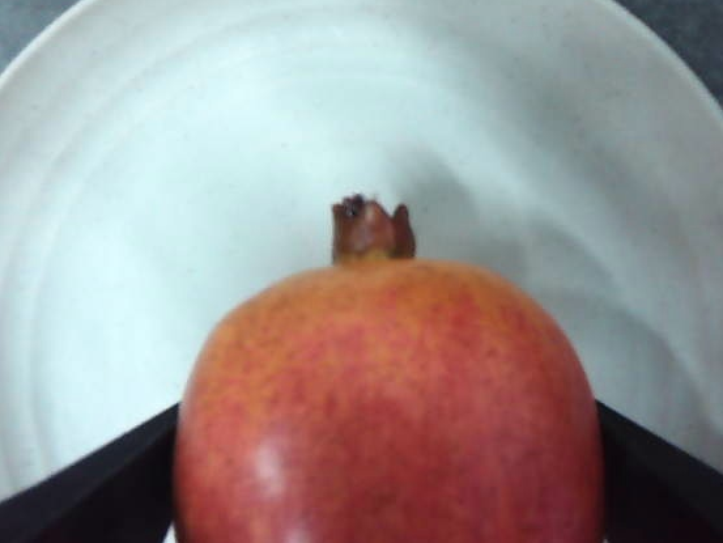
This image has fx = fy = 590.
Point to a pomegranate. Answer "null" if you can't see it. (388, 421)
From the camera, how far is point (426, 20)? About 13.8 cm
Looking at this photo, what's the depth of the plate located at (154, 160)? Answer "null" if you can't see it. About 16.1 cm
